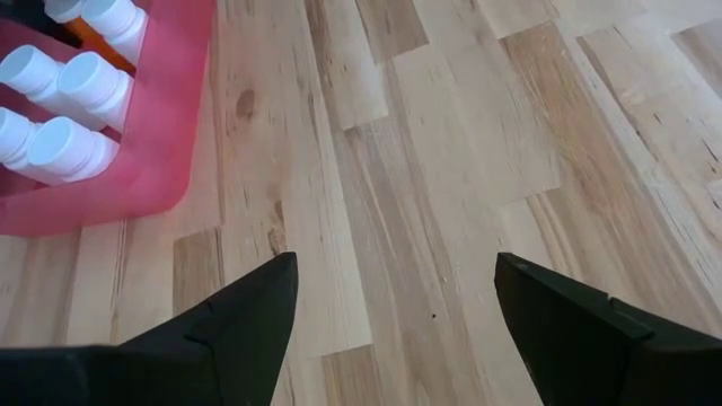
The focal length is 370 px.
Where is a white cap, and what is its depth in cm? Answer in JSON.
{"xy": [28, 68], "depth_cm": 27.4}
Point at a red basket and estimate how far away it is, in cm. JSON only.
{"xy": [141, 186], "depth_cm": 24.6}
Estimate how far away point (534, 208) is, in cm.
20.7
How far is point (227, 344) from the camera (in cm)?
6.3
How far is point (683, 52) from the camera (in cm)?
21.7
